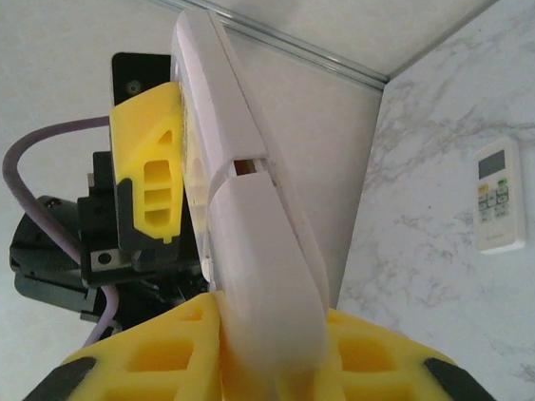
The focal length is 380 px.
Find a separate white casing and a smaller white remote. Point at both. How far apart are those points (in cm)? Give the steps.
Separate white casing: at (263, 265), depth: about 6.3 cm
Smaller white remote: at (500, 230), depth: about 39.2 cm
Gap across the image: about 25.7 cm
Depth gap = 39.2 - 6.3 = 32.9 cm
Distance = sqrt(gap across the image^2 + depth gap^2) = sqrt(25.7^2 + 32.9^2) = 41.7 cm
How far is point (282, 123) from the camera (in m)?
0.826
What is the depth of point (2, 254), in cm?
64.4
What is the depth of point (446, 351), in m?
0.431
